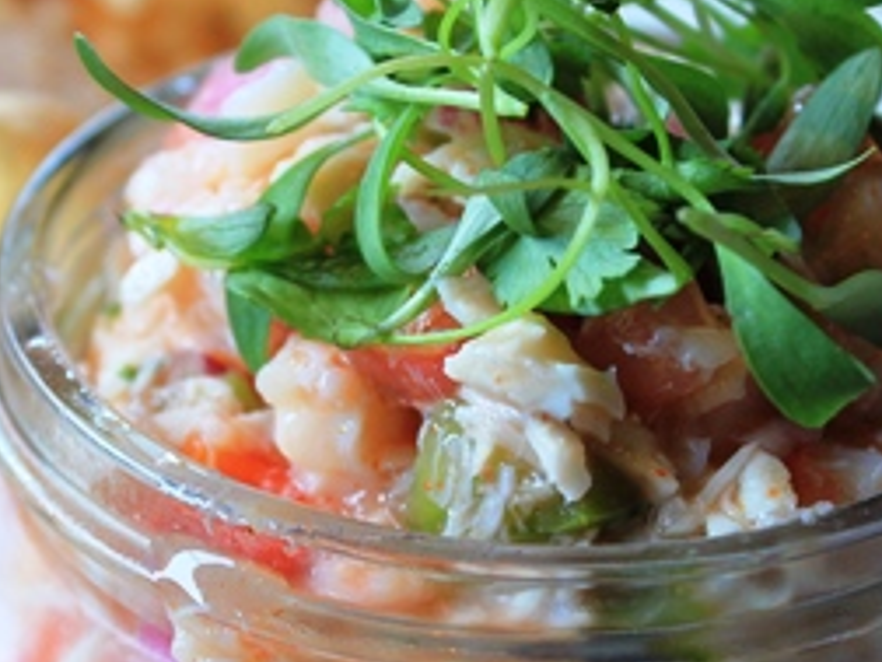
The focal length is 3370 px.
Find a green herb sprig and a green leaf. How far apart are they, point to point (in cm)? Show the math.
Green herb sprig: at (575, 127), depth ≈ 24.2 cm
Green leaf: at (817, 5), depth ≈ 25.7 cm
Offset in the image plane ≈ 2.3 cm
Depth offset = 25.7 − 24.2 = 1.5 cm
Total distance = √(offset in the image plane² + depth offset²) = √(2.3² + 1.5²) = 2.7 cm
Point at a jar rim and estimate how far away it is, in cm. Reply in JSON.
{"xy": [523, 562], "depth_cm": 23.6}
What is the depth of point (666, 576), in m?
0.24
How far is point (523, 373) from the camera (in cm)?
23.8
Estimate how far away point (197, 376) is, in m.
0.26
